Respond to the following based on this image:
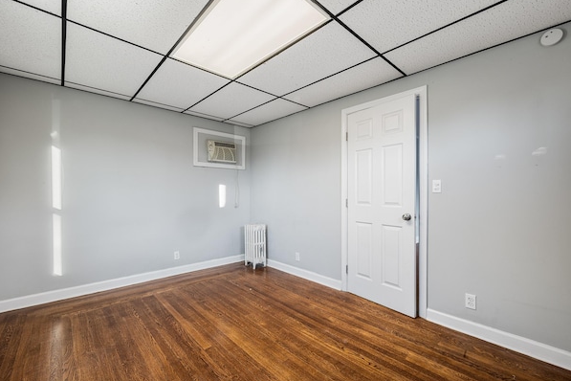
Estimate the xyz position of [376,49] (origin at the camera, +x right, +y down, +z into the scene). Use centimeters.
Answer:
(76, -118, 209)

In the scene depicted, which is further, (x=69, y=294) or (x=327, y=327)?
(x=69, y=294)

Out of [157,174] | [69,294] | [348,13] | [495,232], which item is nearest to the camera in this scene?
[348,13]

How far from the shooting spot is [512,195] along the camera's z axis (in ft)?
6.40

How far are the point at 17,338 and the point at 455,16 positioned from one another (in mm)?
4182

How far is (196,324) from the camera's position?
2332 millimetres

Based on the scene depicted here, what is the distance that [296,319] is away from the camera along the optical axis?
2.43m

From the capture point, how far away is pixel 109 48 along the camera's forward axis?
2076 millimetres

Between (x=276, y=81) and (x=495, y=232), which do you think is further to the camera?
(x=276, y=81)

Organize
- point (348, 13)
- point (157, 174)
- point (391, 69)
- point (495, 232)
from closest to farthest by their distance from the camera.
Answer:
point (348, 13)
point (495, 232)
point (391, 69)
point (157, 174)

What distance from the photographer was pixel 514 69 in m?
1.96

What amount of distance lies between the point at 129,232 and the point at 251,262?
1889mm

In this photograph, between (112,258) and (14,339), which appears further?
(112,258)

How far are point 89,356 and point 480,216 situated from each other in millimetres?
3304

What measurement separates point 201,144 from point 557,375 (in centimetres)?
440

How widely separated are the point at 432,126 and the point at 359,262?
166 centimetres

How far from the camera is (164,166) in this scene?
3622 mm

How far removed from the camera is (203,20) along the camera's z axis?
5.91 feet

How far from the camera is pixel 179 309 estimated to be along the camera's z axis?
2.63 meters

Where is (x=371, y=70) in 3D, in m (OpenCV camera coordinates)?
(0.84, -1.17, 2.45)

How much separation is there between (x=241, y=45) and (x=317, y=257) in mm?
2652

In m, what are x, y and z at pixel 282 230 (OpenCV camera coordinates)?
(-0.04, 0.64, 3.99)

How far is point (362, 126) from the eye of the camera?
2905 mm
